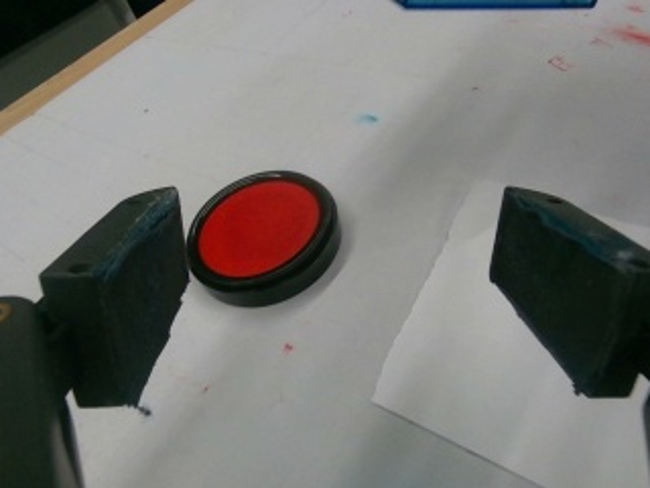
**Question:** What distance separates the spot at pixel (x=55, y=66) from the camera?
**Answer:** Approx. 1.475 metres.

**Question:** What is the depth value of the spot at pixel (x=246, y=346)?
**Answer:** Approx. 0.171 metres.

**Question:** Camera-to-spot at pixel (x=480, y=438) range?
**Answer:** Approx. 0.134 metres.

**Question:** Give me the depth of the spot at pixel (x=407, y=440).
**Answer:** Approx. 0.138 metres.

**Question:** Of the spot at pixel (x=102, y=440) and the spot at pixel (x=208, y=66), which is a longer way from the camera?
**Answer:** The spot at pixel (x=208, y=66).

